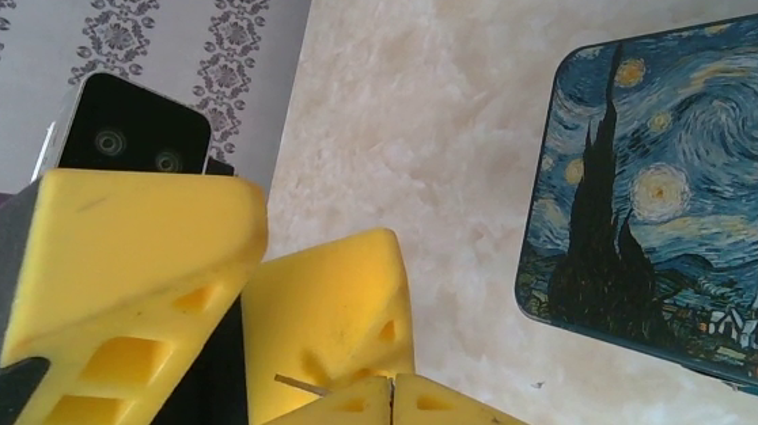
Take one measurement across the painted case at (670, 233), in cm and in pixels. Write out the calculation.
True size: about 12.8 cm
Opposite edges: (670, 31), (670, 359)
Apparent size = 359 - 31 = 328 px
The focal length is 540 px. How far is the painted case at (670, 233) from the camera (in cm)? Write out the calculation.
Depth = focal length * true size / apparent size = 540 * 12.8 / 328 = 21.1 cm
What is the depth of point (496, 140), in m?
0.384
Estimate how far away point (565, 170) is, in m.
0.242
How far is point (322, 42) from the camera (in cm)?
65.0
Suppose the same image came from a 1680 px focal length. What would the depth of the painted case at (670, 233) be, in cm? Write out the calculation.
Depth = focal length * true size / apparent size = 1680 * 12.8 / 328 = 65.6 cm
